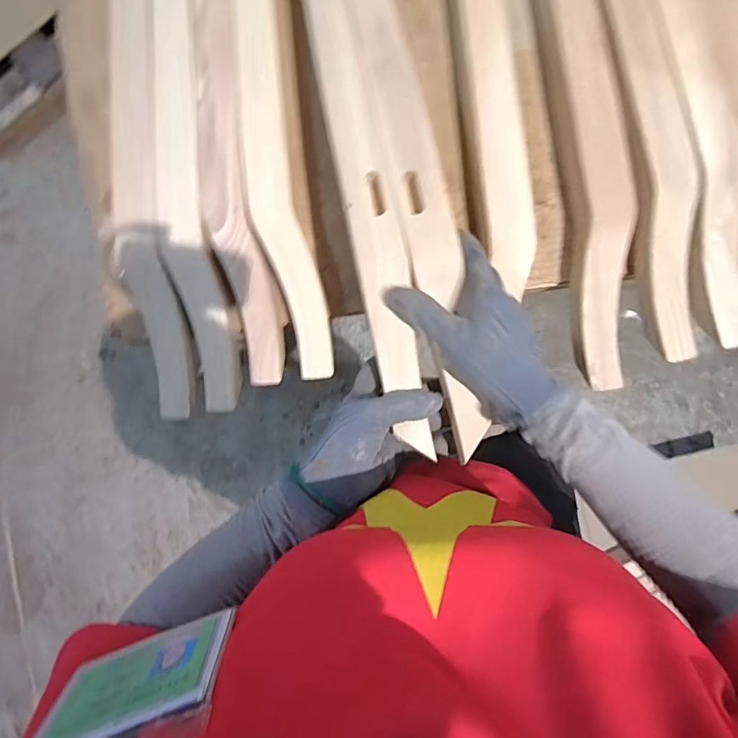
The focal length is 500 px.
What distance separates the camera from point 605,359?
0.500 m

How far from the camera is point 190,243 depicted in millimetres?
503

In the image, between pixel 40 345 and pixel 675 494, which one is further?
pixel 40 345

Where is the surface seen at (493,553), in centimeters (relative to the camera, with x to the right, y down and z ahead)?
(6.7, 10.0, 26.8)

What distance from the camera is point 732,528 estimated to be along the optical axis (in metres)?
0.318

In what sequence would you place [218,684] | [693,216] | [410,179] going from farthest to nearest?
[693,216] → [410,179] → [218,684]

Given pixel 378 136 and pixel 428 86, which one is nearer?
pixel 378 136

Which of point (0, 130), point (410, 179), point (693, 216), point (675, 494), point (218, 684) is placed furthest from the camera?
point (0, 130)

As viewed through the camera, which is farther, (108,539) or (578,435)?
(108,539)

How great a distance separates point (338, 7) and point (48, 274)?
4.103 feet

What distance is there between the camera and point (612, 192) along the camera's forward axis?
50.2 centimetres

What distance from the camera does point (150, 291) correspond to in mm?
503

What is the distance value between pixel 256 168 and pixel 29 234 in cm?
120.1

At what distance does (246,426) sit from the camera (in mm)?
1353

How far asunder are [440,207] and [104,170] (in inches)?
13.74

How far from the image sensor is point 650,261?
20.00 inches

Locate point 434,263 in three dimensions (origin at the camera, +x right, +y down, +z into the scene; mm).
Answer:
(53, -85, 415)

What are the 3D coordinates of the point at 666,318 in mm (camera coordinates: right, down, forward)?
(289, -48, 506)

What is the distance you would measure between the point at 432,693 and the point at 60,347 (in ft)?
4.801

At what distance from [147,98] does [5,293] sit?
3.831 ft

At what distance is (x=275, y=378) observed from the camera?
50.4 centimetres

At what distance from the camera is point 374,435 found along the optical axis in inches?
15.35

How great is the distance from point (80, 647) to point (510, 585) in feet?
1.006
